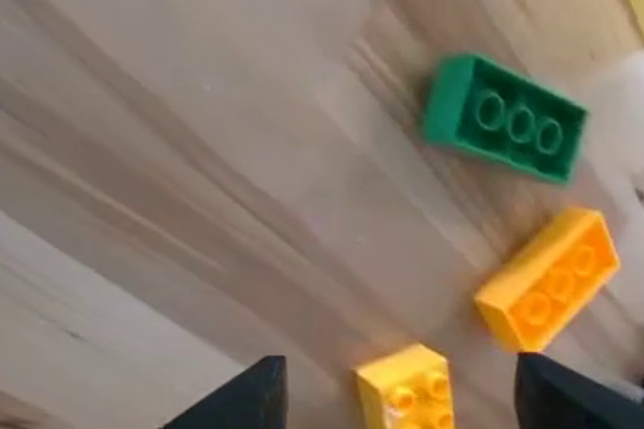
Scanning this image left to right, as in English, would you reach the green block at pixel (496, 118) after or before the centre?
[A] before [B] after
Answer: B
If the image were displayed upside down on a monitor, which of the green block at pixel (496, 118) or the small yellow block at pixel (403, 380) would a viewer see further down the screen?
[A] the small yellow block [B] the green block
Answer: B
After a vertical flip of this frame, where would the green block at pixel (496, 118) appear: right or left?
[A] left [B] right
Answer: B
